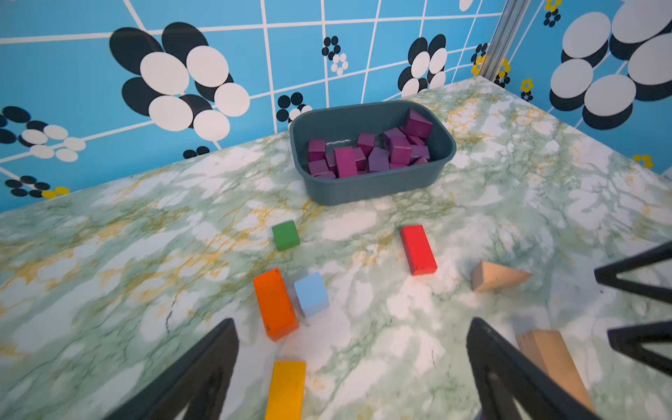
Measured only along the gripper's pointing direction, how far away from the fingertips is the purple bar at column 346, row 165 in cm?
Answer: 27.5cm along the approach axis.
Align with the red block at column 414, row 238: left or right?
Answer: Right, I think.
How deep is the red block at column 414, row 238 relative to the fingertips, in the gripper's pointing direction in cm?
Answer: 19.4cm ahead.
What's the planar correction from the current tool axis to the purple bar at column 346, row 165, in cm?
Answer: Aligning the claw with the purple bar at column 346, row 165 in the gripper's own frame takes 0.1cm to the left and 3.3cm down.
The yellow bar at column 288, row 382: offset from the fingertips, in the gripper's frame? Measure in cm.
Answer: Measured from the fingertips in the end effector's frame, the yellow bar at column 288, row 382 lies 5.4cm to the left, 15.0cm down and 5.7cm forward.
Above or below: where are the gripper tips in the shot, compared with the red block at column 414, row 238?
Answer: The gripper tips appear below the red block at column 414, row 238 in the shot.
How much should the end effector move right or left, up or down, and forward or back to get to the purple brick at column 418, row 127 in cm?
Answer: Roughly 12.4cm to the right, 0.3cm up and 35.5cm forward.
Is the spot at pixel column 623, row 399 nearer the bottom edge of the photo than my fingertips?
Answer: Yes.
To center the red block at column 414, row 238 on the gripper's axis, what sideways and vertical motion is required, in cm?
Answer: Aligning the claw with the red block at column 414, row 238 in gripper coordinates takes 8.9cm to the right and 10.0cm down.
